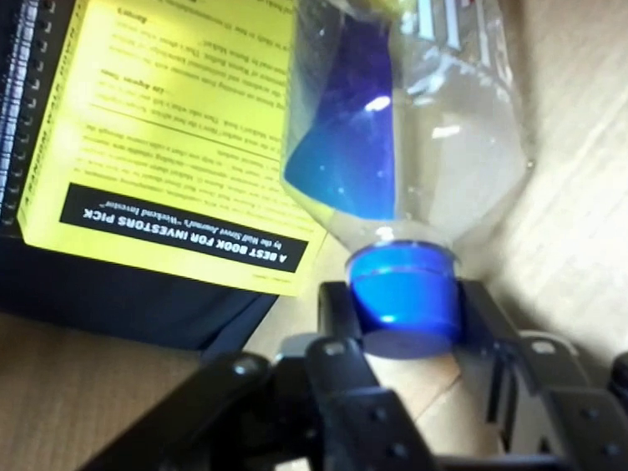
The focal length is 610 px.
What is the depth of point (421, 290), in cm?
15.0
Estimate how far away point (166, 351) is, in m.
0.397
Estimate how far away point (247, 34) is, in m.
0.263
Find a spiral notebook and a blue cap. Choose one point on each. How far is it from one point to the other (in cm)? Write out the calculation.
Spiral notebook: pixel (134, 171), depth ~ 28.0 cm
Blue cap: pixel (402, 273), depth ~ 15.2 cm
Gap in the image plane ~ 10.9 cm
Depth gap = 28.0 - 15.2 = 12.8 cm
Straight-line distance = sqrt(gap in the image plane**2 + depth gap**2) = sqrt(10.9**2 + 12.8**2) = 16.8 cm
